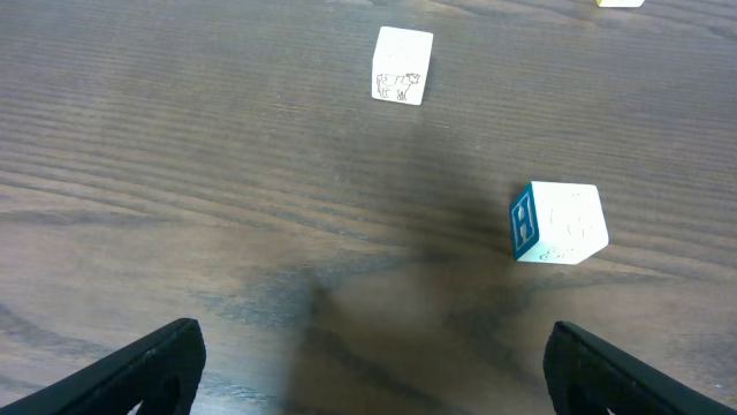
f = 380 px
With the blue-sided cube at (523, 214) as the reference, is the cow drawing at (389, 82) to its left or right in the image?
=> Left
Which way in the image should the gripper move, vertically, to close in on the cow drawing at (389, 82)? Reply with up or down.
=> Up
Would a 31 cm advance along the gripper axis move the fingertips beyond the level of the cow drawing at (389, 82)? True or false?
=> True
